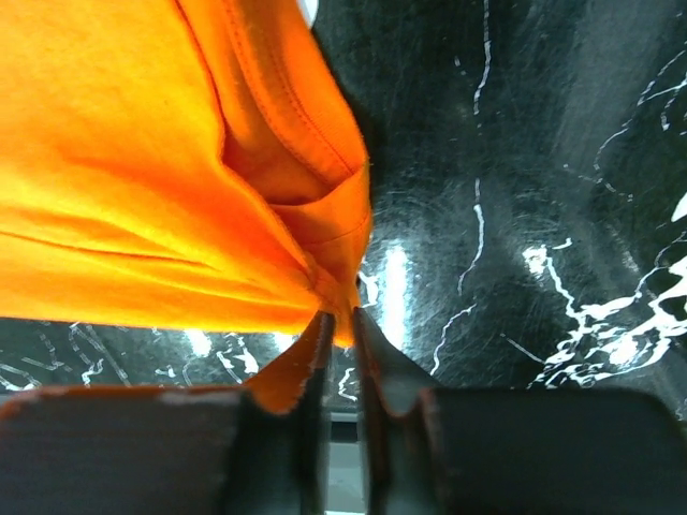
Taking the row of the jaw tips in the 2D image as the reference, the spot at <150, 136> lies above it.
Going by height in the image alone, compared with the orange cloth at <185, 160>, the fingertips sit lower.
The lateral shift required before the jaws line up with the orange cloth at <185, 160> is 5 centimeters left.
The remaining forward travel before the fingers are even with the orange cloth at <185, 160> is 3 centimeters.
